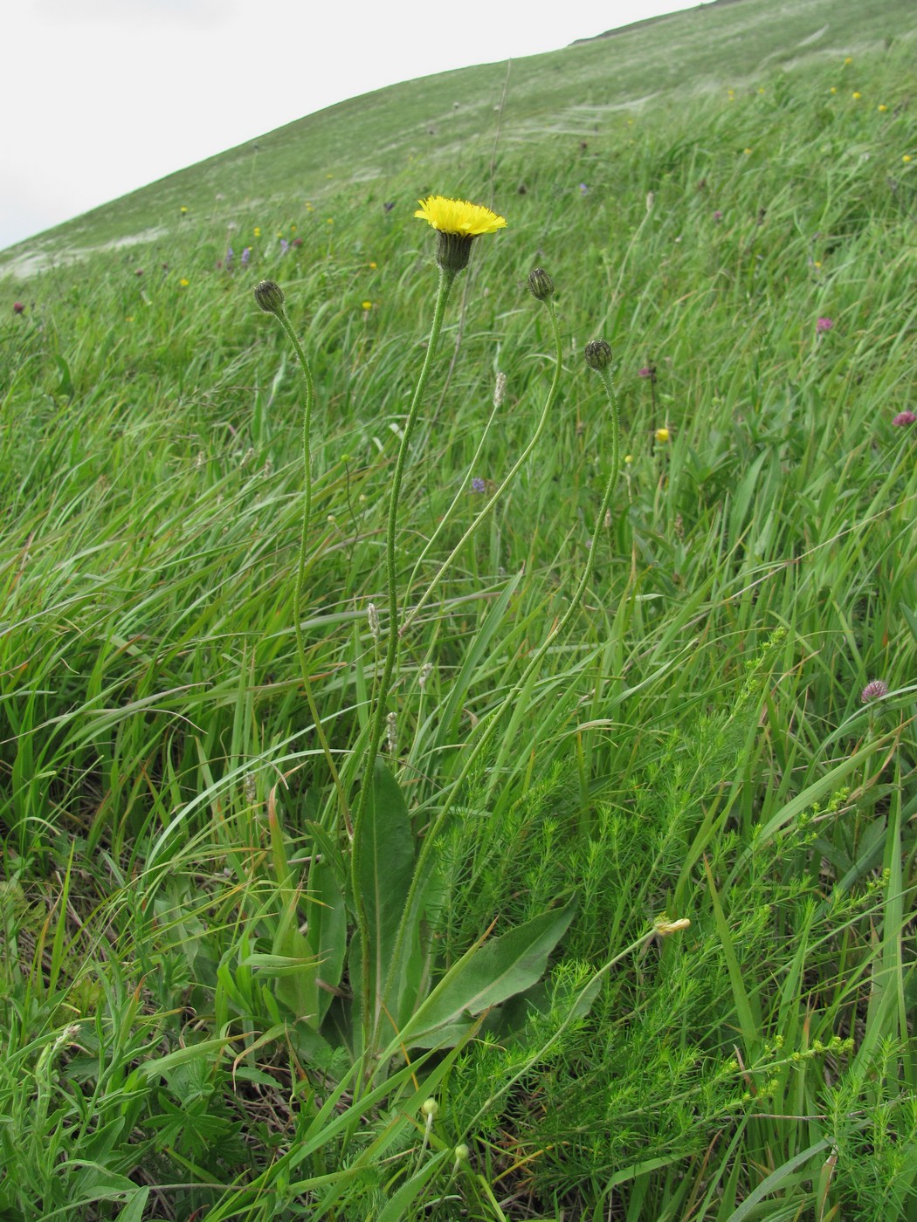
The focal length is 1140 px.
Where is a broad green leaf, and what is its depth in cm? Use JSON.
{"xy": [382, 880], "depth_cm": 68.6}
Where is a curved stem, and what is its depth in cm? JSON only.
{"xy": [388, 659], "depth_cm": 59.8}
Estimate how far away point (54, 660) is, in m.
0.840
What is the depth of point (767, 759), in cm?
79.0
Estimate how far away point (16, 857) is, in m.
0.755
